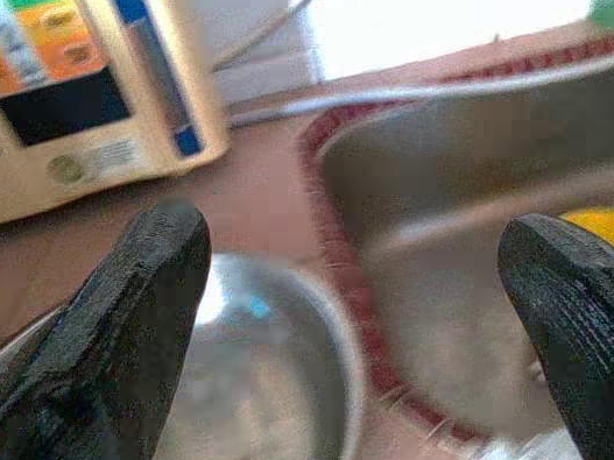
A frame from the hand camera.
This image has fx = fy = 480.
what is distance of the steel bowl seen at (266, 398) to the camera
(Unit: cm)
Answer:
Somewhere near 19.6 centimetres.
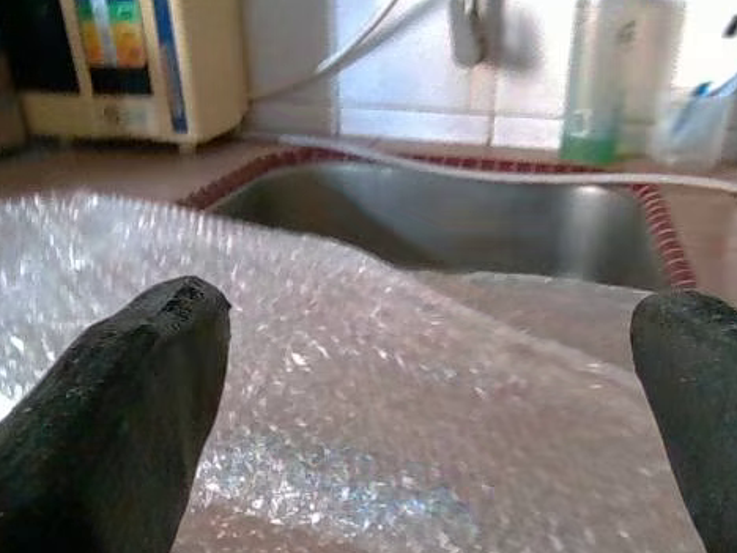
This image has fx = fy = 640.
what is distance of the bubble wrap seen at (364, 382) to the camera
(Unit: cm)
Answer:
Somewhere near 27.6 centimetres.
